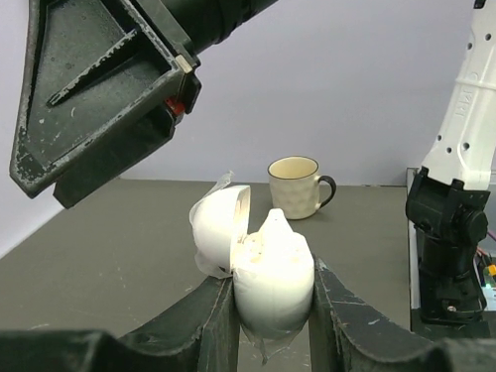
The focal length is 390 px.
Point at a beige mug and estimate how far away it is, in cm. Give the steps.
Position in the image: (297, 186)
Edge pixels: (297, 156), (308, 216)
Span in pixels = sqrt((308 - 297)^2 + (216 - 156)^2) = 61 px
Actual span ≈ 11.2 cm
Depth = focal length * actual span / span in pixels = 390 * 11.2 / 61 = 71.6 cm
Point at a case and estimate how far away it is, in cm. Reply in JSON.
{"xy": [269, 260], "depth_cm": 10.8}
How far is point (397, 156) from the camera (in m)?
0.799
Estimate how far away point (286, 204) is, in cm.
68.2
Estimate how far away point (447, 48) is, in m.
0.675
